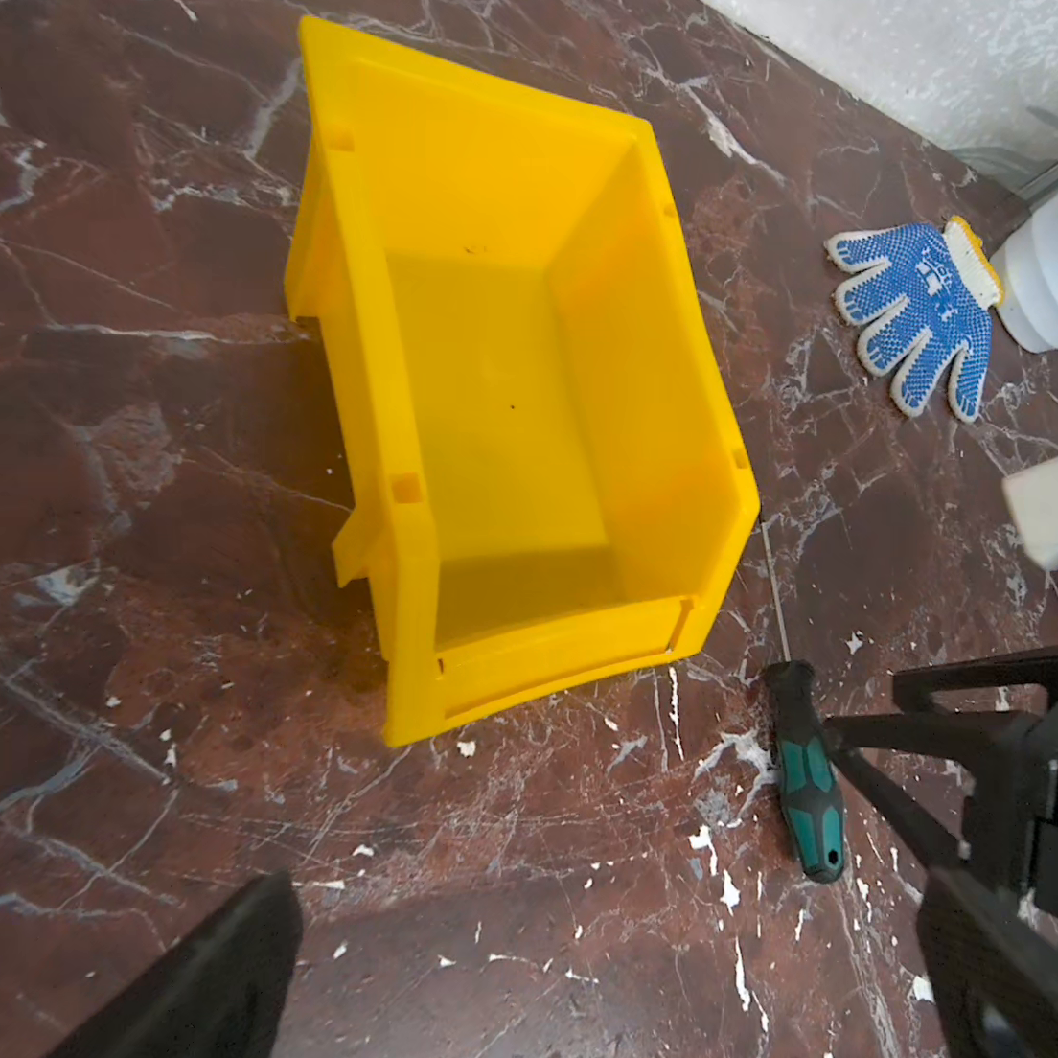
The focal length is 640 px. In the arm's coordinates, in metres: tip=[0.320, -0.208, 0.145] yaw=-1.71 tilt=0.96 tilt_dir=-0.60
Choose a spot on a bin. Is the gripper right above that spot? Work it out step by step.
Bin: at (543, 535)
Going straight down, the gripper lands at: (377, 852)
Gap right in the image ~ 0.052 m
Gap up in the image ~ 0.107 m
Image right, in the arm's axes = (cos(yaw), sin(yaw)) = (cos(-1.71), sin(-1.71)) = (-0.139, -0.990)
Image up, in the arm's axes = (-sin(yaw), cos(yaw)) = (0.990, -0.139)
Move = gap right * image right + gap up * image up = 0.052 * (-0.139, -0.990) + 0.107 * (0.990, -0.139) = (0.099, -0.066) m
Goal = tip + move = (0.320, -0.208) + (0.099, -0.066) = (0.419, -0.274) m
Length of the move = sqrt(0.099**2 + (-0.066)**2) = 0.119 m
Lined up (within 0.02 m)? 0.119 >= 0.02, so no
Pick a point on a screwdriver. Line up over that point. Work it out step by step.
Screwdriver: at (805, 778)
Going straight down, the gripper lands at: (377, 852)
Gap right in the image ~ 0.169 m
Gap up in the image ~ 0.022 m
Image right, in the arm's axes = (cos(yaw), sin(yaw)) = (cos(-1.71), sin(-1.71)) = (-0.139, -0.990)
Image up, in the arm's axes = (-sin(yaw), cos(yaw)) = (0.990, -0.139)
Move = gap right * image right + gap up * image up = 0.169 * (-0.139, -0.990) + 0.022 * (0.990, -0.139) = (-0.002, -0.170) m
Goal = tip + move = (0.320, -0.208) + (-0.002, -0.170) = (0.318, -0.378) m
Length of the move = sqrt((-0.002)**2 + (-0.170)**2) = 0.170 m
Lined up before the move (within 0.02 m)? 0.170 >= 0.02, so no
